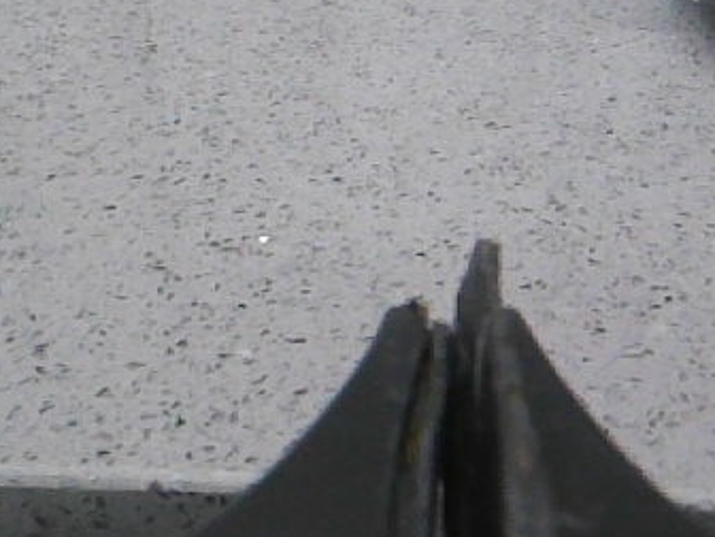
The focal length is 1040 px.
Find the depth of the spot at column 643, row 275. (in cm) ~23.2 centimetres
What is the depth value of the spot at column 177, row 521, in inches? ~7.6 inches
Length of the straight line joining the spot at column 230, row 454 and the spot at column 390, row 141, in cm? ~11.3 centimetres
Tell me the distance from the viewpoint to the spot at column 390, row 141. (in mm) ~281 millimetres
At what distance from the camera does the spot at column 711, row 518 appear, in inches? ~7.2 inches
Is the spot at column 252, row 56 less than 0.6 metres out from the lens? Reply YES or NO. YES
